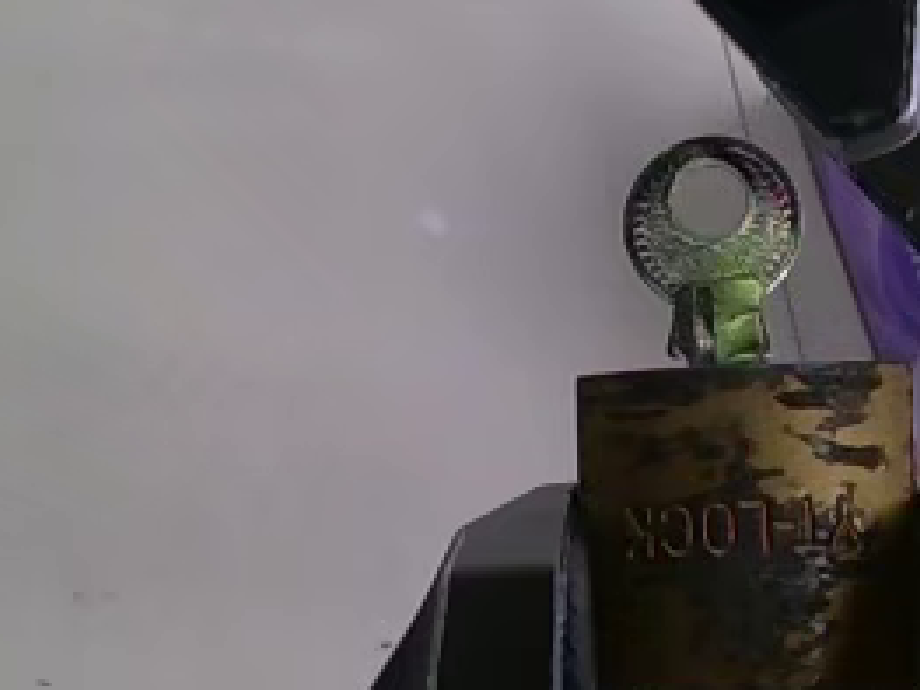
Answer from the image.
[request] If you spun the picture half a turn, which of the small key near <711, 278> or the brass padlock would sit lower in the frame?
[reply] The small key
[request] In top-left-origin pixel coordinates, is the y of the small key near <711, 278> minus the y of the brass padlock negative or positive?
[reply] Negative
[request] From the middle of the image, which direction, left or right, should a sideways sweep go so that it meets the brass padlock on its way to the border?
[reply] Right
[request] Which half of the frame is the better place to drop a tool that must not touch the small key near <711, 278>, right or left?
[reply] Left
